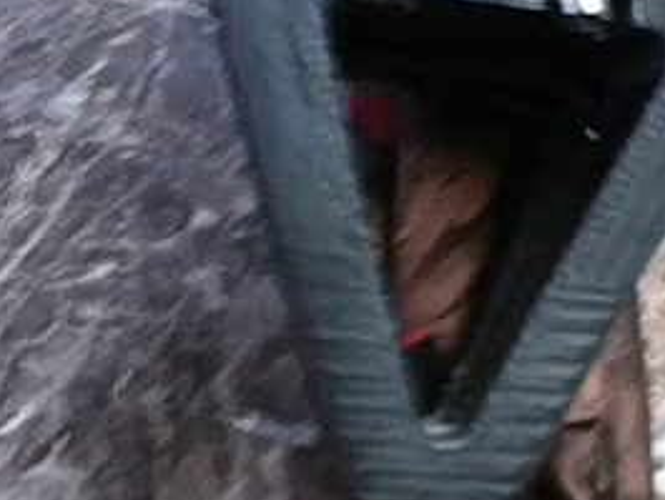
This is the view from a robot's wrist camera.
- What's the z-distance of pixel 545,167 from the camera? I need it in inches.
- about 4.1 in
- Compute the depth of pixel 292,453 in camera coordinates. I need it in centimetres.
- about 12.4 cm
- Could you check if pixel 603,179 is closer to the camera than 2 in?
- no
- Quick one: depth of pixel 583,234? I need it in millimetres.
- about 88 mm
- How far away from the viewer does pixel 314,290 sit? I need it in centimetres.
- about 8.7 cm
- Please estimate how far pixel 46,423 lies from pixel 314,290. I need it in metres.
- about 0.067 m
